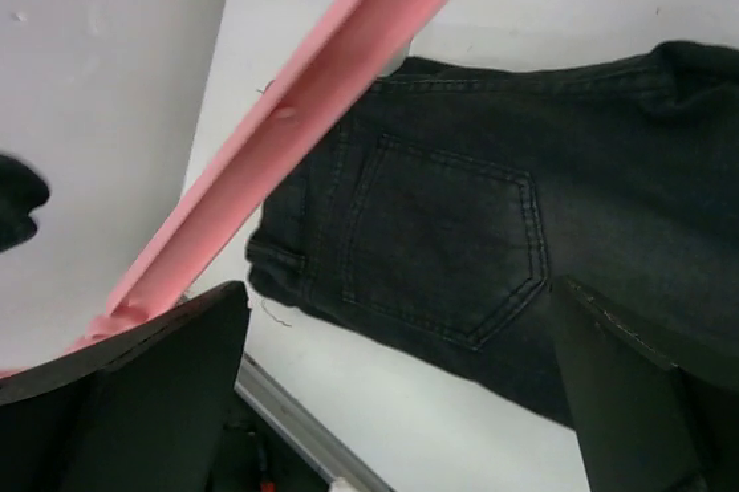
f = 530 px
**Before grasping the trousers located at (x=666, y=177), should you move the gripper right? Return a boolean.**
true

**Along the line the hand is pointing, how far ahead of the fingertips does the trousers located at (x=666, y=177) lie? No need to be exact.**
Along where the gripper points, the separation between its tips and the trousers located at (x=666, y=177) is 4 inches.

